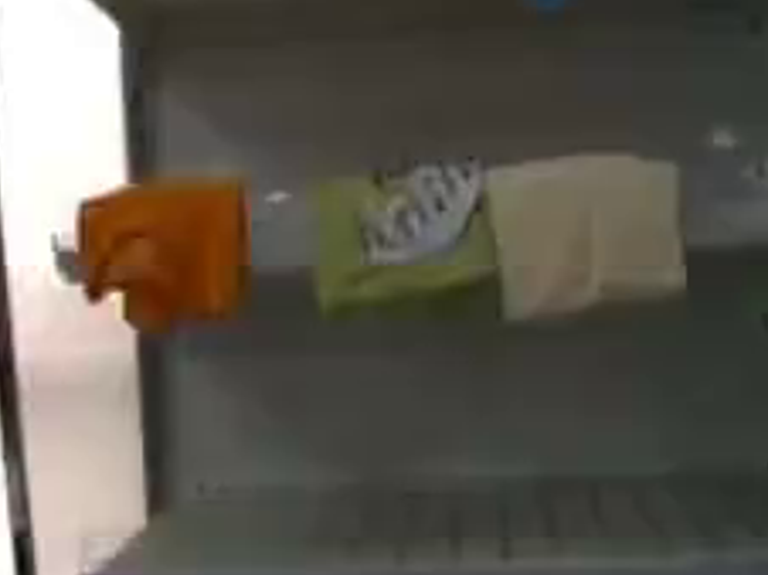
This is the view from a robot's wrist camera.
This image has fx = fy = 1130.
Question: How much is the width of the cloth at (582, 212)?
Answer: 7.3 in

Question: Depth reading at the cloth at (582, 212)?
Answer: 45.5 in

